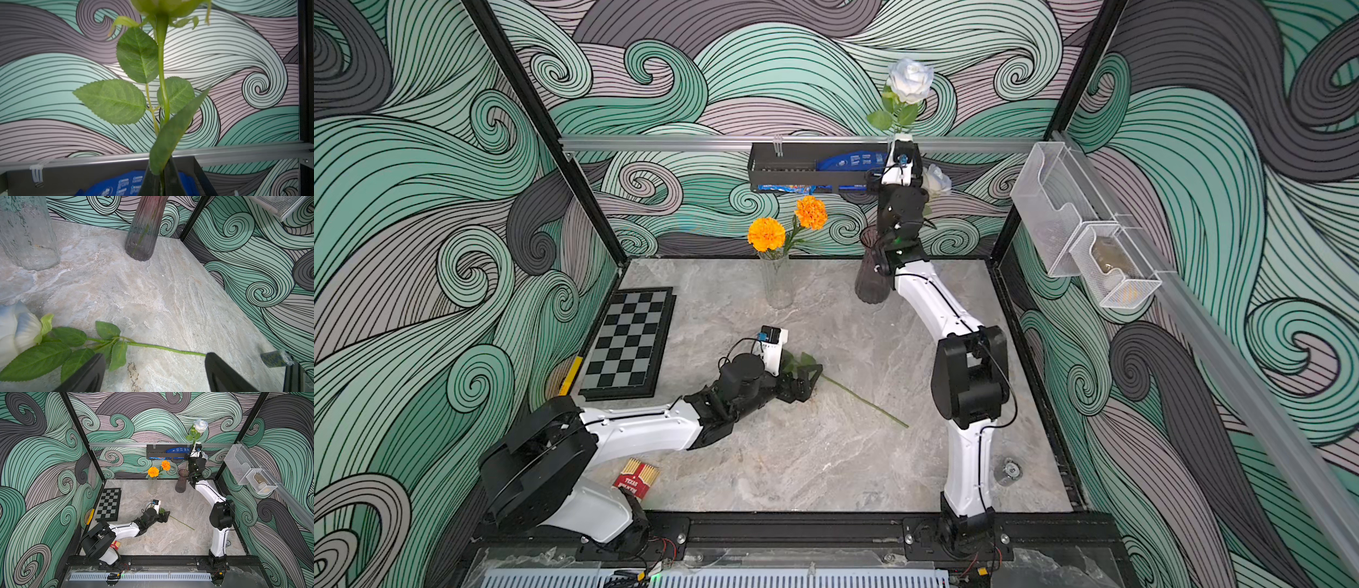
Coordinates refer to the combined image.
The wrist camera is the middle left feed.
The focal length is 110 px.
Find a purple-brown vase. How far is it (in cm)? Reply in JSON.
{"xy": [142, 233], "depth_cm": 33.4}
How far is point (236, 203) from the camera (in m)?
0.488
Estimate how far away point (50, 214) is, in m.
0.349
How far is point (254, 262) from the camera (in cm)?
48.3
